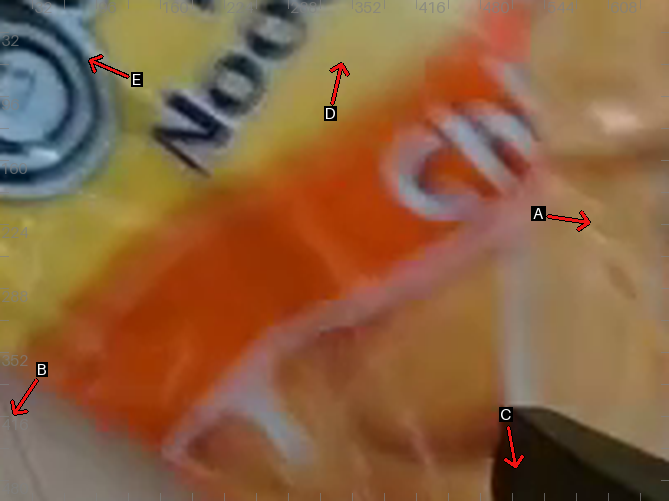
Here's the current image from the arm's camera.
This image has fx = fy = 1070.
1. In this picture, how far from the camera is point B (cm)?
about 14 cm
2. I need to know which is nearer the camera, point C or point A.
point C
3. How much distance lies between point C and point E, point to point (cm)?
about 6 cm
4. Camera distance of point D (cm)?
about 12 cm
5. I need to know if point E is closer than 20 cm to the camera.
yes
